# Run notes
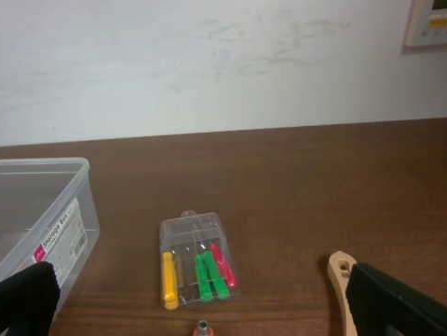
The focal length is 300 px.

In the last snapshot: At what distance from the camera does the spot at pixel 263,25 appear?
20.4 in

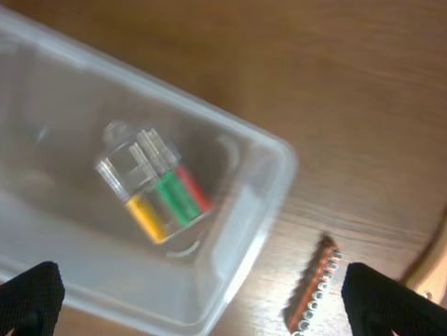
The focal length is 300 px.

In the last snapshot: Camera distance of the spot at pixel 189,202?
12.8 in

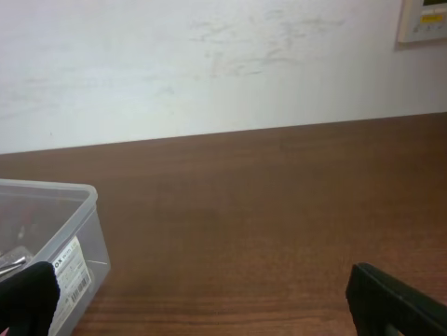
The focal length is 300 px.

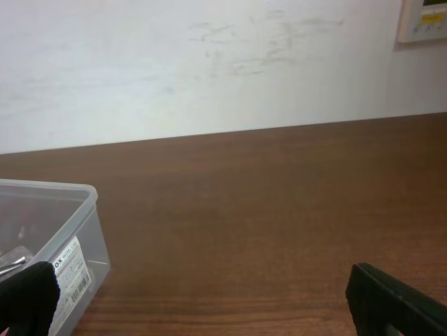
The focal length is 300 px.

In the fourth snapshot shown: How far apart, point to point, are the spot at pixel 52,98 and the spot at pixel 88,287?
17.0 in

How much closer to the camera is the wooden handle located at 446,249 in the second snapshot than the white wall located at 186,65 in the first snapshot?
7.7 in

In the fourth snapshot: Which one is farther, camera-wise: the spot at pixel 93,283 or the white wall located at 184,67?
the white wall located at 184,67

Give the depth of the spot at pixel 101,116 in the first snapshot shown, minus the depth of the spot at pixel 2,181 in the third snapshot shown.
11.3 in

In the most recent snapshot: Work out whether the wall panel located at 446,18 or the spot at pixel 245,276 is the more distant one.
the wall panel located at 446,18

